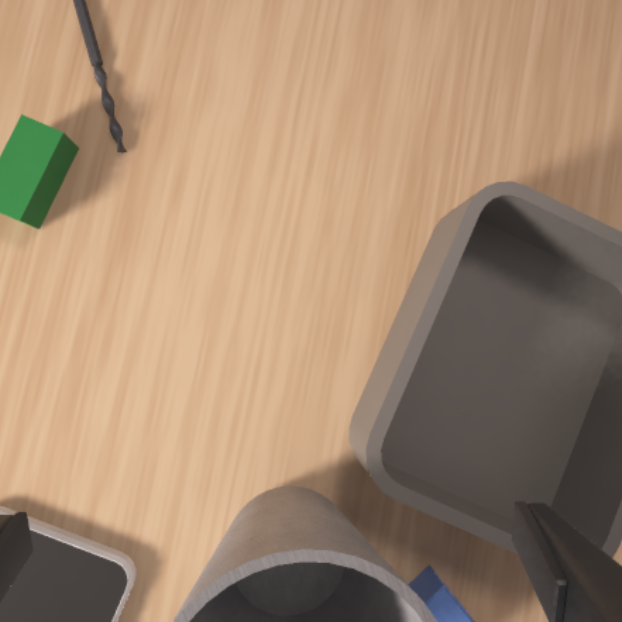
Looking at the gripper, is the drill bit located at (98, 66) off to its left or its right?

Left.

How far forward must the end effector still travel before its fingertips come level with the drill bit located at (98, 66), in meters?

0.177 m.

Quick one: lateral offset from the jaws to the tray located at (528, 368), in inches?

Right by 4.1 in.

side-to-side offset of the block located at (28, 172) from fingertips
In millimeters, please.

Left by 107 mm.

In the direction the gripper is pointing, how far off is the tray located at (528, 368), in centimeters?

14.3 cm.

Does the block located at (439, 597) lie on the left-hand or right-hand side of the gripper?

Right.

